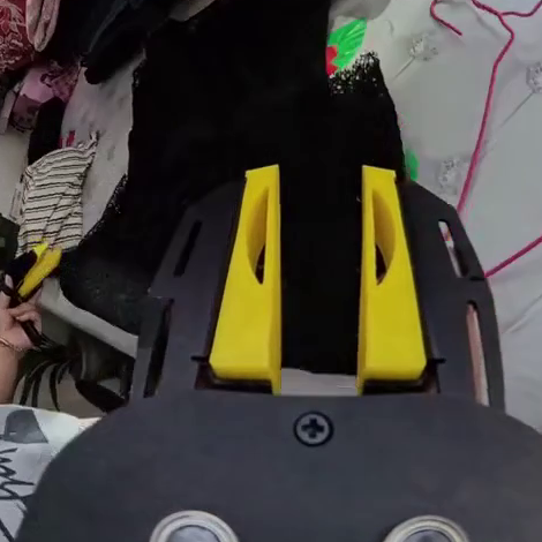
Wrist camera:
- which farther the spot at (494,47) or the spot at (52,196): the spot at (52,196)
- the spot at (40,174) distance from lens: 75.5 cm
- the spot at (514,160) depth estimate: 20.4 cm
- spatial distance the spot at (514,160) to the spot at (38,1): 97.2 cm
